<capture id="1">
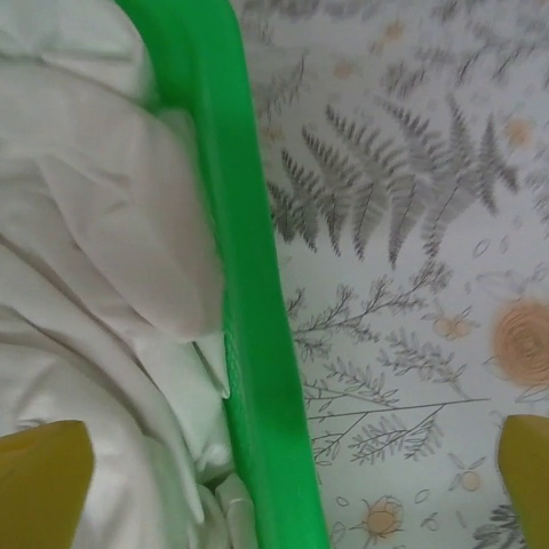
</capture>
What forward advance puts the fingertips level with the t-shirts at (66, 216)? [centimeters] Approximately 11.4cm.
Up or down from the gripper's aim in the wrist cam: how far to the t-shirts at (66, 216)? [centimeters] Up: 1.1cm.
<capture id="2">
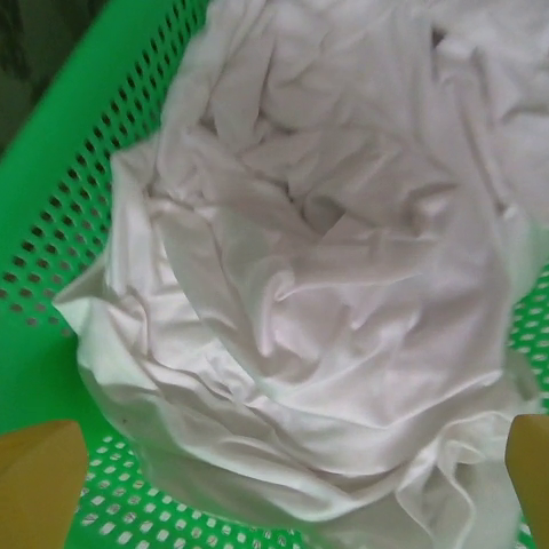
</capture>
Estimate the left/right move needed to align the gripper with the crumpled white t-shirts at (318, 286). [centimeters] Right: 1.0cm.
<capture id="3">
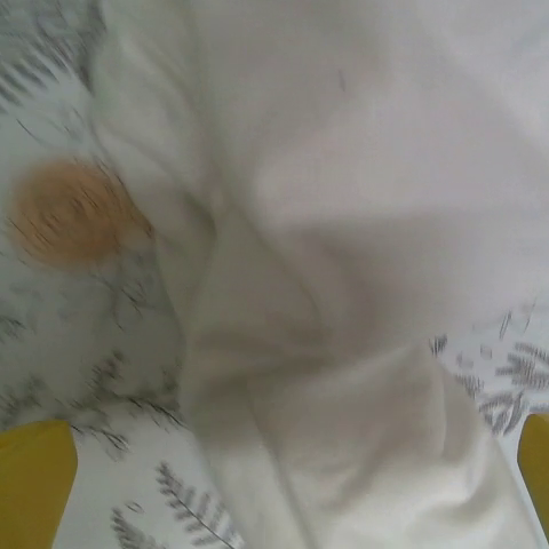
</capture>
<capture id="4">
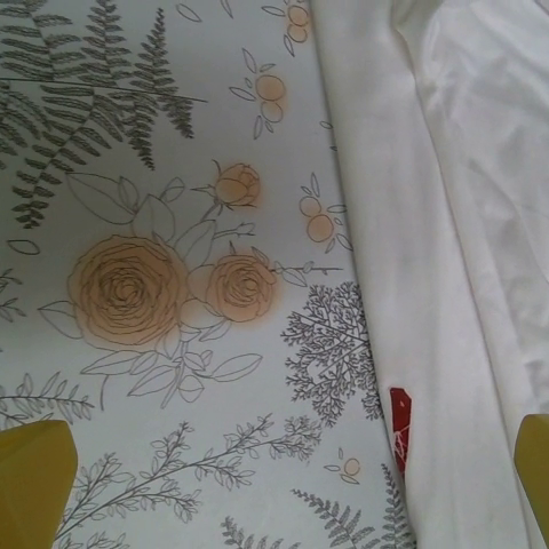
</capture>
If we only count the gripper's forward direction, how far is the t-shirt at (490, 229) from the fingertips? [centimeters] Approximately 14.7cm.
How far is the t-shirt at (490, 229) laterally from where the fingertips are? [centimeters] Right: 10.2cm.
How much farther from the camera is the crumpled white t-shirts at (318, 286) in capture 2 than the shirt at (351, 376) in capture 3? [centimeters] 2.6cm.
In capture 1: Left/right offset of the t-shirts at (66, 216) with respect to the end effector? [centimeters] Left: 9.8cm.
